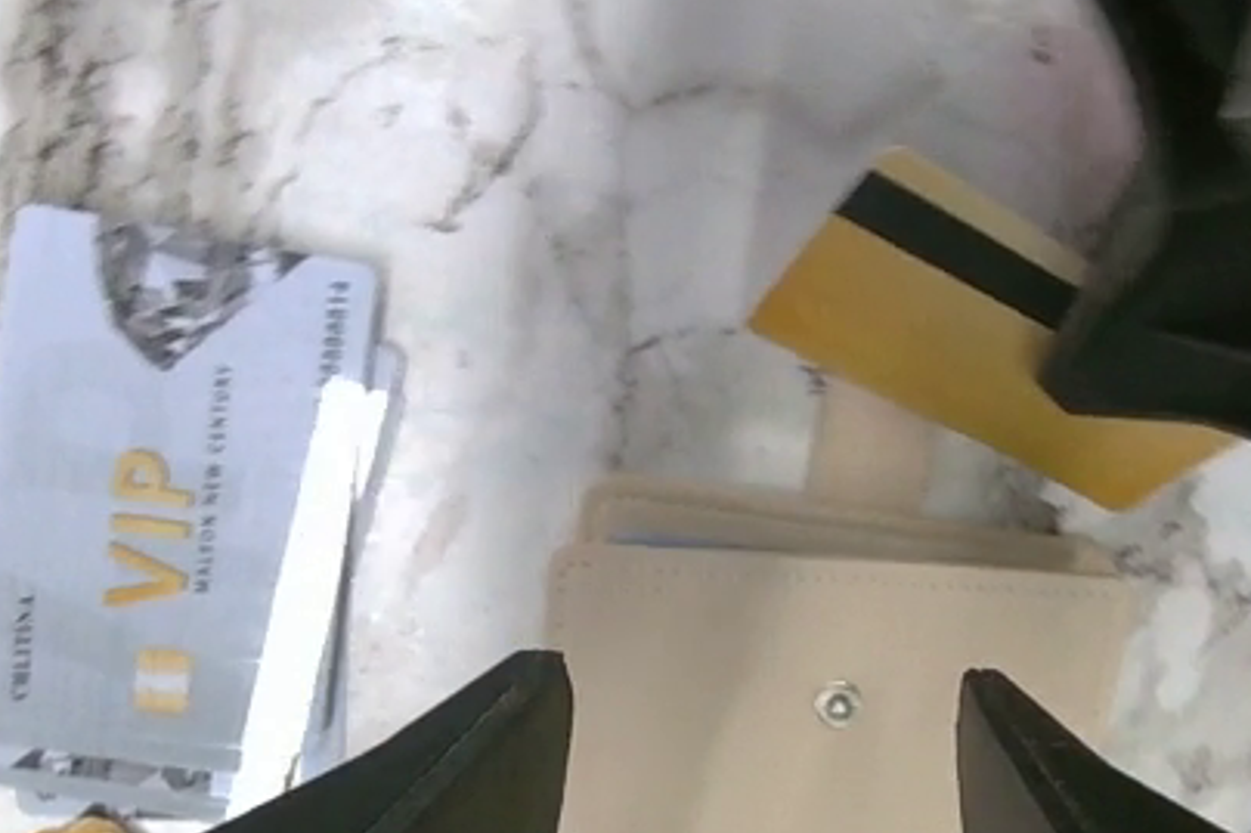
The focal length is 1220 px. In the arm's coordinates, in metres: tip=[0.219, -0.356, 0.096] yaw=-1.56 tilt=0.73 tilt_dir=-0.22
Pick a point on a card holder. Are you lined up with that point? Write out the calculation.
Card holder: pixel (766, 695)
Spot straight below the gripper: (695, 602)
Offset right in the image ≈ 0.012 m
Offset up in the image ≈ -0.017 m
Image right, in the arm's axes = (cos(yaw), sin(yaw)) = (cos(-1.56), sin(-1.56)) = (0.011, -1.000)
Image up, in the arm's axes = (-sin(yaw), cos(yaw)) = (1.000, 0.011)
Move = offset right * image right + offset up * image up = 0.012 * (0.011, -1.000) + (-0.017) * (1.000, 0.011) = (-0.017, -0.012) m
New position = tip + move = (0.219, -0.356) + (-0.017, -0.012) = (0.202, -0.368) m
Length of the move = sqrt((-0.017)^2 + (-0.012)^2) = 0.021 m
Lined up (within 0.02 m)? 0.021 >= 0.02, so no
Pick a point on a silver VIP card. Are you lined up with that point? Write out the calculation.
Silver VIP card: pixel (165, 360)
Spot straight below the gripper: (695, 602)
Offset right in the image ≈ -0.084 m
Offset up in the image ≈ 0.041 m
Image right, in the arm's axes = (cos(yaw), sin(yaw)) = (cos(-1.56), sin(-1.56)) = (0.011, -1.000)
Image up, in the arm's axes = (-sin(yaw), cos(yaw)) = (1.000, 0.011)
Move = offset right * image right + offset up * image up = -0.084 * (0.011, -1.000) + 0.041 * (1.000, 0.011) = (0.040, 0.084) m
New position = tip + move = (0.219, -0.356) + (0.040, 0.084) = (0.259, -0.272) m
Length of the move = sqrt(0.040^2 + 0.084^2) = 0.093 m
Lined up (within 0.02 m)? 0.093 >= 0.02, so no
